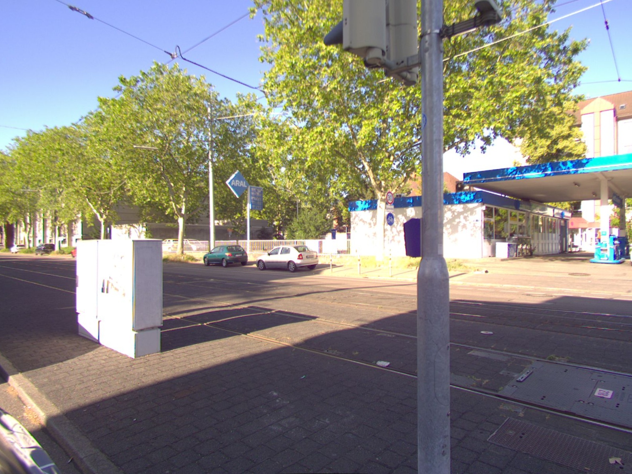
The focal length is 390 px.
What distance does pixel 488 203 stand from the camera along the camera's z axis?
23.0 meters

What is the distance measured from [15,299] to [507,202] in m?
25.7

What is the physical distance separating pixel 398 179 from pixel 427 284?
20.3 feet

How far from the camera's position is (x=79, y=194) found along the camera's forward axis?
1817 inches

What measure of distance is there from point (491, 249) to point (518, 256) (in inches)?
82.5

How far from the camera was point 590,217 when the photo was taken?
48.9 m

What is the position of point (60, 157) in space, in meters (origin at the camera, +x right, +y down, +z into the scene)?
(-25.63, -7.71, 40.30)

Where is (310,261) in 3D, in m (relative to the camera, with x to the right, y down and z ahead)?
(-0.28, 1.31, 21.49)

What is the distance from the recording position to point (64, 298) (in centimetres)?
1024

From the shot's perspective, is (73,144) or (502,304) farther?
(73,144)

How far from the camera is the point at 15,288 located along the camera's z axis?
12865 millimetres

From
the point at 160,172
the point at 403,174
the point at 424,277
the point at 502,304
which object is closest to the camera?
the point at 502,304

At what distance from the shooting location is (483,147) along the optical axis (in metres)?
20.4

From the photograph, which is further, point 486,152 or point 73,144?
point 73,144

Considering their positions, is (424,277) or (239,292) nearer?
(239,292)

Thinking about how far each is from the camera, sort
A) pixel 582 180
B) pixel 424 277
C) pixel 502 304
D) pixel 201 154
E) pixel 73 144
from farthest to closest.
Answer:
pixel 73 144 → pixel 201 154 → pixel 582 180 → pixel 424 277 → pixel 502 304

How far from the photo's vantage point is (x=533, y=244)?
30754mm

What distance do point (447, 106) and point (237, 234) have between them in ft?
169

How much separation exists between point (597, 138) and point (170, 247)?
52112 millimetres

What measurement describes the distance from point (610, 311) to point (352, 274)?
12.5 m

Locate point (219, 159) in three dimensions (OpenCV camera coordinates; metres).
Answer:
(-9.49, -7.49, 39.38)

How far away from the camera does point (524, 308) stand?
7709 millimetres

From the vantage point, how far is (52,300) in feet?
32.5
